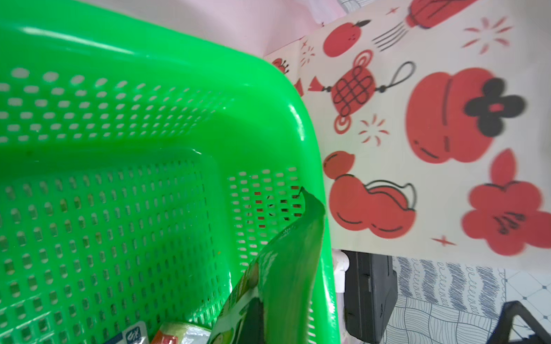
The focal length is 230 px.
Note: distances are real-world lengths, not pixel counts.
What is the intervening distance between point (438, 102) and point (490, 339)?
0.320 meters

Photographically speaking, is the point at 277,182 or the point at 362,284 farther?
the point at 362,284

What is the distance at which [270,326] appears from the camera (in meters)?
0.075

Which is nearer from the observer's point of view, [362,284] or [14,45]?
[14,45]

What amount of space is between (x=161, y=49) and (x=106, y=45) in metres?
0.020

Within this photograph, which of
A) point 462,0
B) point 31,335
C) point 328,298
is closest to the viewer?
point 31,335

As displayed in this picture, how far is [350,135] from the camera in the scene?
0.189m

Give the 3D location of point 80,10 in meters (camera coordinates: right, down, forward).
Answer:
(-0.062, -0.048, 0.072)

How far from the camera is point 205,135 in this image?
0.188 m

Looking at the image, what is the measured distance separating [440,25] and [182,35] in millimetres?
162

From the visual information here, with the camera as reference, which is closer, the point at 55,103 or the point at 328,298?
the point at 55,103

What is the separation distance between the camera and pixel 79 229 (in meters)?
0.136

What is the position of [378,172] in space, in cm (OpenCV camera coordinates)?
(7.5, 0.1, 17.5)

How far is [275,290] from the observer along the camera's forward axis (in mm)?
86

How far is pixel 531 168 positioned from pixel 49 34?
0.215 metres

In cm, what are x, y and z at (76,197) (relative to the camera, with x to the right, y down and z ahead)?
(-12.1, 1.5, 13.6)

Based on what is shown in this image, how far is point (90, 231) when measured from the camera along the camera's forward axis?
0.461 ft

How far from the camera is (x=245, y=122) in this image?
17.3cm

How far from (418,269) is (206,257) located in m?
0.642

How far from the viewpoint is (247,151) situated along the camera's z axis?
0.632ft

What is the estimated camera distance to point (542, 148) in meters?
0.129

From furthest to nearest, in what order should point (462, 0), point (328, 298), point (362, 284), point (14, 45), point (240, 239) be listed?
point (362, 284)
point (240, 239)
point (328, 298)
point (462, 0)
point (14, 45)

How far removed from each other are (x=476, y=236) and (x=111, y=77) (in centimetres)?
20.6
